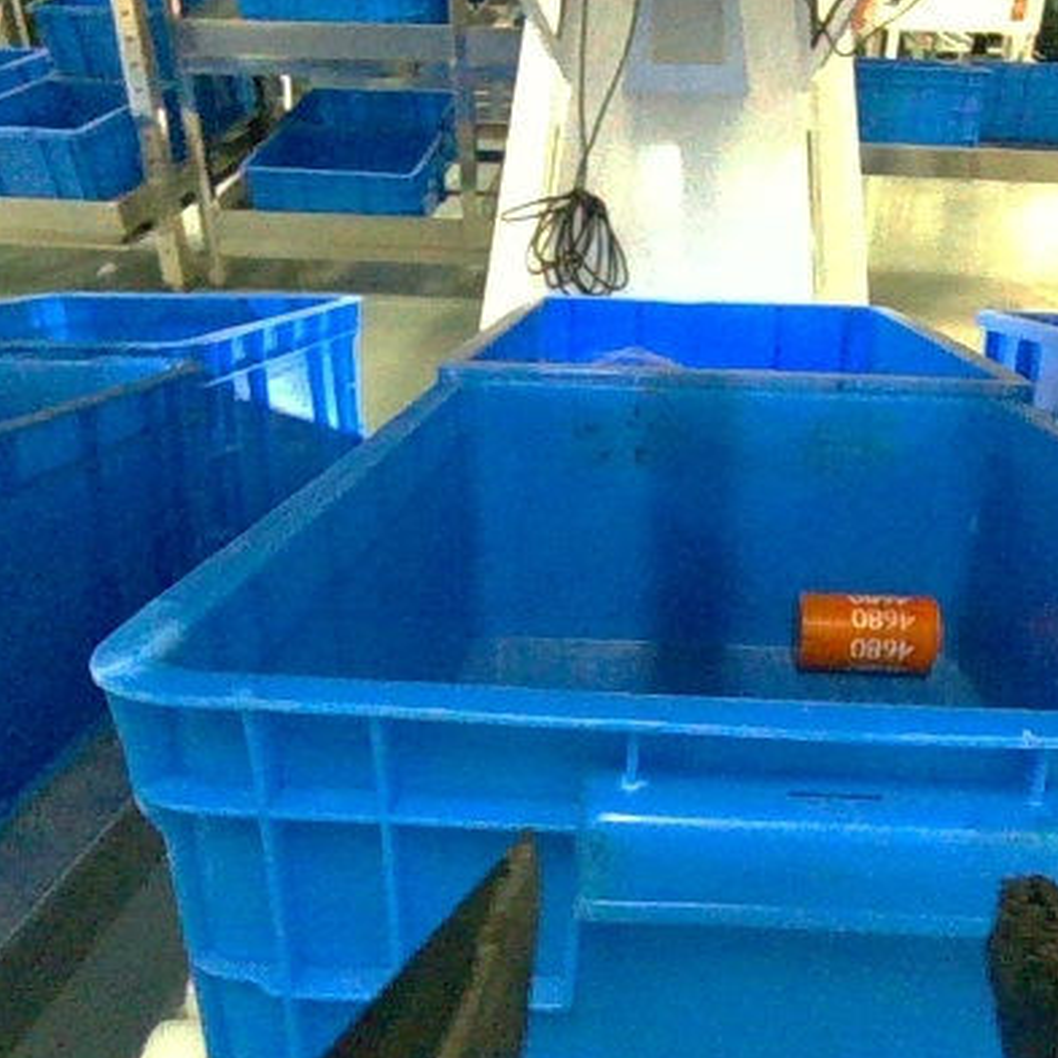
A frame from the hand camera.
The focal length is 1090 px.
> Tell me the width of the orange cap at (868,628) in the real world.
About 0.042 m, judging by the image.
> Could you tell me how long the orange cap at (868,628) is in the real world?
0.080 m.
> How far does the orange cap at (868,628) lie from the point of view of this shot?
Close to 0.599 m.
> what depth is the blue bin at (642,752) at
Looks like 0.221 m.
